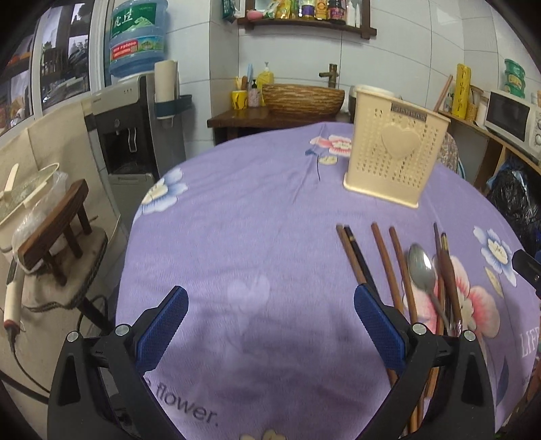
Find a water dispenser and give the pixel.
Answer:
[132, 132]

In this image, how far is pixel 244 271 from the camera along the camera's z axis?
0.18 metres

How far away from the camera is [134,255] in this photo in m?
0.19

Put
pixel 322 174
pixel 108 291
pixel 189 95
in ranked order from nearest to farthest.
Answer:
1. pixel 322 174
2. pixel 189 95
3. pixel 108 291

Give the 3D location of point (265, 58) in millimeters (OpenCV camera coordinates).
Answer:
(-33, -965, 899)

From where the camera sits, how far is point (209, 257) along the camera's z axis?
0.20m

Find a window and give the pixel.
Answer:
(57, 58)

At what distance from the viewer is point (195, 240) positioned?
0.700ft

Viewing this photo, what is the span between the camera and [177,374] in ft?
0.36

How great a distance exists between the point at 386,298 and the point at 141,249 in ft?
0.85

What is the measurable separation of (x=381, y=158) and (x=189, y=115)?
34.85 inches

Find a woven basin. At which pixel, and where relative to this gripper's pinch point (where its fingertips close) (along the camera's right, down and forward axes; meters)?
(303,100), offset (0.123, -0.527, 0.565)

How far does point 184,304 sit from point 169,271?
0.09 metres

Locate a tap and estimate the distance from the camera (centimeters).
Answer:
(333, 73), 83.9 centimeters

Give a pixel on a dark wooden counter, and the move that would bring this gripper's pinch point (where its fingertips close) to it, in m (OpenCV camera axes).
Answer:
[267,117], offset (-0.015, -0.484, 0.639)

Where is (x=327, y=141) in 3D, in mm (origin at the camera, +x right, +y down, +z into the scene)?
(144, -217, 486)

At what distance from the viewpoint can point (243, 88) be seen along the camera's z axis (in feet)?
3.21

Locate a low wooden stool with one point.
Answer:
(56,223)

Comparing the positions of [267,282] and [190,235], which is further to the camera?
[190,235]

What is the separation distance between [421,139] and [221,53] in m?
0.97

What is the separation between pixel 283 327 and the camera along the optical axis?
0.475ft

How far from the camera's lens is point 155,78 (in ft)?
1.71

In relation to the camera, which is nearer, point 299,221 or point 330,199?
point 299,221
